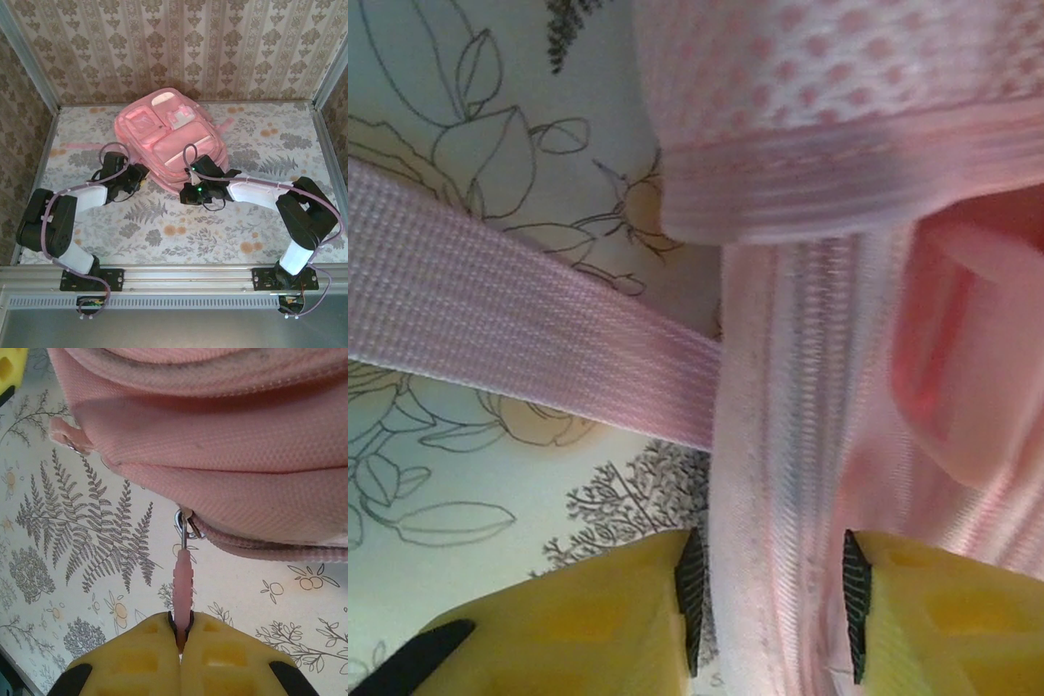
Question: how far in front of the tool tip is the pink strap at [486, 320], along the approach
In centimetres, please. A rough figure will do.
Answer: The pink strap at [486, 320]: 2 cm.

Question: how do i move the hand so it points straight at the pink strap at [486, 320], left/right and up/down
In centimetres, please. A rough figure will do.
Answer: The move is 5 cm to the left and 3 cm up.

